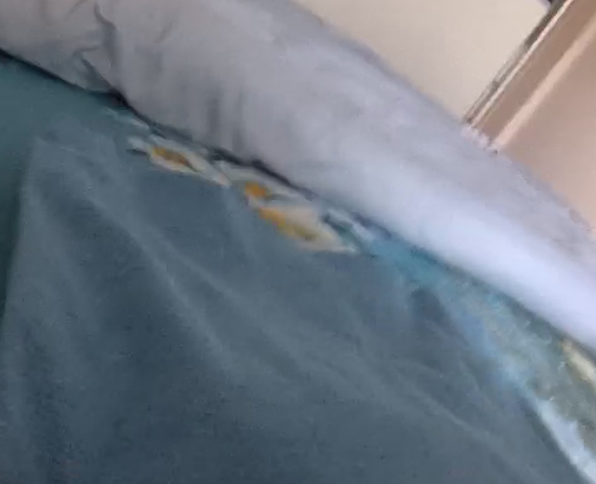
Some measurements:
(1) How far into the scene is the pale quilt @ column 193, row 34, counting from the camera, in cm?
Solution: about 42.0 centimeters
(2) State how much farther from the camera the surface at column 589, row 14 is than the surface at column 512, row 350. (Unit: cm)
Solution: about 287.3 centimeters
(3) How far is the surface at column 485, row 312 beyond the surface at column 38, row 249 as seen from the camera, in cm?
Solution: about 30.8 centimeters
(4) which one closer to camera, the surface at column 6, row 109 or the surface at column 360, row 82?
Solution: the surface at column 6, row 109
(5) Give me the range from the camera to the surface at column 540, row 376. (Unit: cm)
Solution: about 46.3 centimeters
